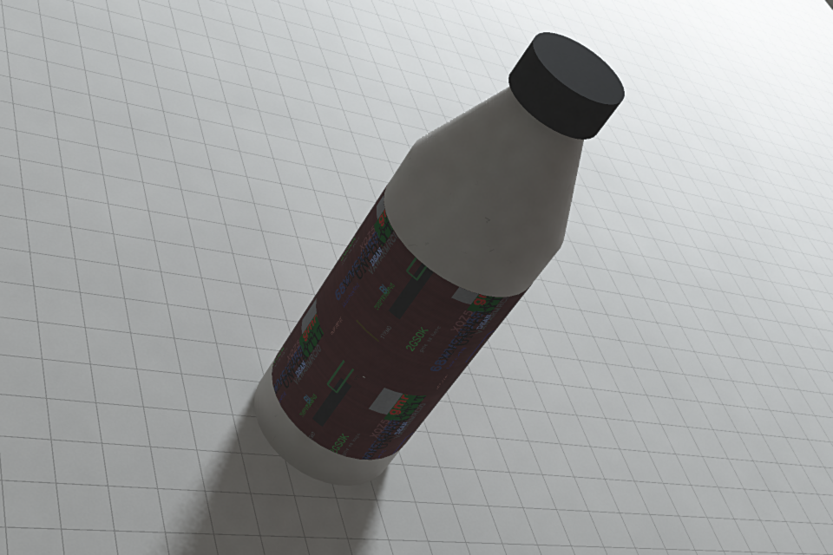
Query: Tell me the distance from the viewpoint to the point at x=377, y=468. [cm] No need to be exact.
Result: 42 cm
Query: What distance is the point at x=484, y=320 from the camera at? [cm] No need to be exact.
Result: 38 cm
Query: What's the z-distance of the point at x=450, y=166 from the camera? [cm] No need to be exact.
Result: 35 cm
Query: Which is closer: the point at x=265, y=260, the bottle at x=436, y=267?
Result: the bottle at x=436, y=267
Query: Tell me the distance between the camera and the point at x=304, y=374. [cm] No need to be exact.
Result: 40 cm
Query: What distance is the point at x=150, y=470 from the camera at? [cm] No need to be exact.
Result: 39 cm
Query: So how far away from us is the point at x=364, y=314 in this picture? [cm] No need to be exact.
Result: 38 cm
